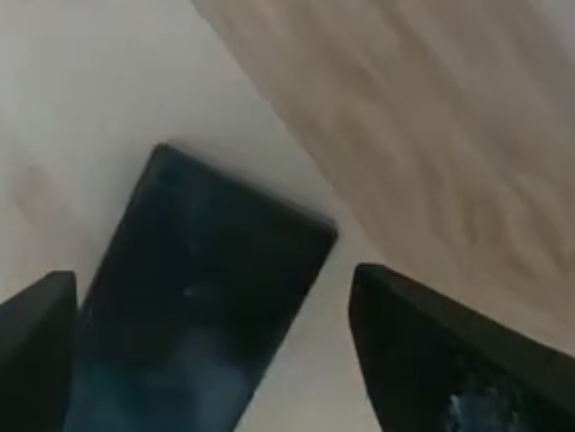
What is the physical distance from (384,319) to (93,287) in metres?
0.053

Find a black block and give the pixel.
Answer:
(192,326)

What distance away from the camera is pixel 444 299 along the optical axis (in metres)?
0.098

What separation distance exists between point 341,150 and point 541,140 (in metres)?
0.035

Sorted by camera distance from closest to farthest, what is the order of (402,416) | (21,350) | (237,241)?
1. (21,350)
2. (402,416)
3. (237,241)

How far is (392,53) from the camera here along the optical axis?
0.404 feet

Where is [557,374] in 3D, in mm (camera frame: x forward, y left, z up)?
(76, -28, -16)

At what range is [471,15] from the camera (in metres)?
0.122

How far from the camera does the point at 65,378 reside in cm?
9.2

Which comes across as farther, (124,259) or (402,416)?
(124,259)

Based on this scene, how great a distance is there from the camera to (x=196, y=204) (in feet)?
0.378

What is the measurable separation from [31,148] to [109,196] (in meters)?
0.019

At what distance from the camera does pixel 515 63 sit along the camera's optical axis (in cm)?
12.4

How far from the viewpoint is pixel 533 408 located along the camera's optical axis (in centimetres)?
7.0

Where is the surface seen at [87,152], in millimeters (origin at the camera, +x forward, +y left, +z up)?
(126, 40, 13)

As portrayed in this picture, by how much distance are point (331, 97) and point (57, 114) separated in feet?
0.176

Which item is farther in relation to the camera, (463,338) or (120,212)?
(120,212)

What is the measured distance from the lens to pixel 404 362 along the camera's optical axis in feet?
0.306
